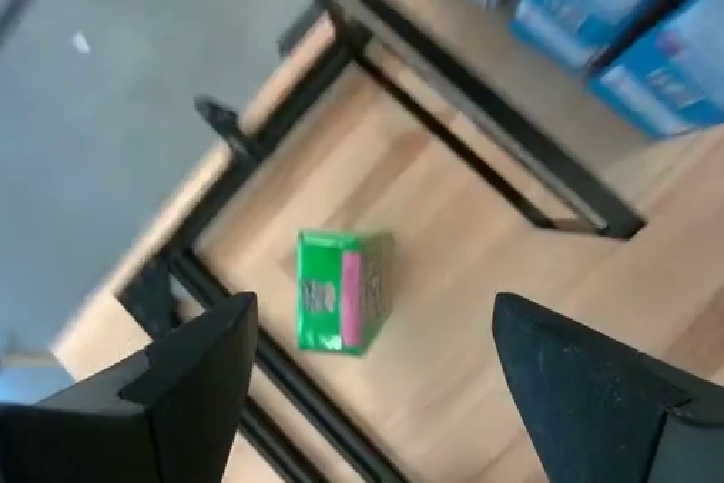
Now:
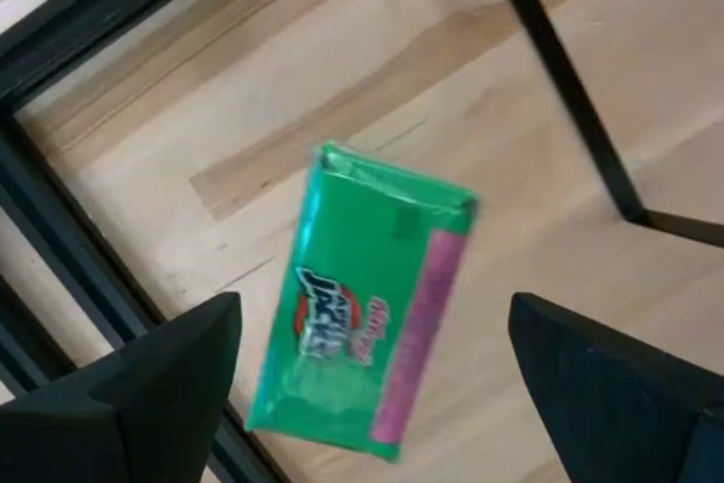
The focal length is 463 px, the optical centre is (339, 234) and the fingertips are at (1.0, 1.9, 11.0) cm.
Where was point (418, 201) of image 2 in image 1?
[334, 243]
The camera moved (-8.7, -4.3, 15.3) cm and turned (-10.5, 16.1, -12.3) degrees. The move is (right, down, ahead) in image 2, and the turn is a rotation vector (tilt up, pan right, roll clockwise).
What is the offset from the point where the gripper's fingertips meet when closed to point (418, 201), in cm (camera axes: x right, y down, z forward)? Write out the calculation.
Match in image 1: (334, 243)
Lens distortion: small
With the camera's turn undone = (334, 243) rotated by (10.5, -16.1, 12.3) degrees = (207, 140)
Parallax in x = 207 - 418 = -211 px
Pixels from centre = 207 - 339 = -132 px
Depth = (focal length * move right - pixels from centre * move ahead) / parallax = (463 * (-8.7) - (-132) * 15.3) / (-211) = (-4028.1 - (-2019.6)) / (-211) = -2008.5 / (-211) = 9.5 cm
Right of the camera = (x - centre x) * depth / focal length = (418 - 339) * 9.5 / 463 = 1.6 cm
Down from the camera = (y - centre y) * depth / focal length = (201 - 234) * 9.5 / 463 = -0.7 cm
From the fingertips = (right, down, depth) - fingertips = (1.6, -0.7, 9.5) - (1.0, 1.9, 11.0) = (0.6, -2.6, -1.5) cm
Would the fingertips close on that exact spot? no
